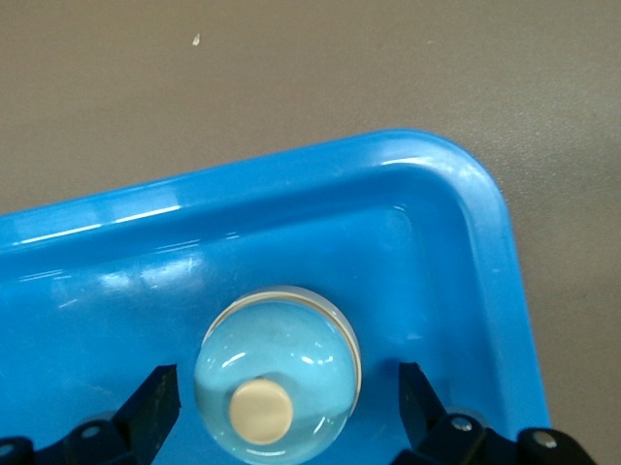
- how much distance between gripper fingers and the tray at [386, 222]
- 3.0 inches
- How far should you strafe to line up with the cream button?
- Left: 0.2 inches
